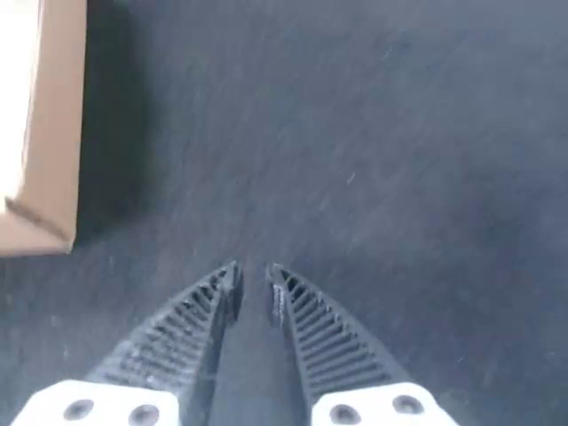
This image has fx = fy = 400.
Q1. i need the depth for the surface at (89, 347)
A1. The surface at (89, 347) sits about 15.6 cm away.

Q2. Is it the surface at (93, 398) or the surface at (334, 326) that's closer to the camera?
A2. The surface at (93, 398) is closer.

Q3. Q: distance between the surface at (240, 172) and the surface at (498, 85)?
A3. approx 13.8 cm

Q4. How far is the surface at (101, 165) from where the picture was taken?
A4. That's 17.6 cm.

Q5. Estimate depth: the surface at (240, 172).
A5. The surface at (240, 172) sits about 17.9 cm away.

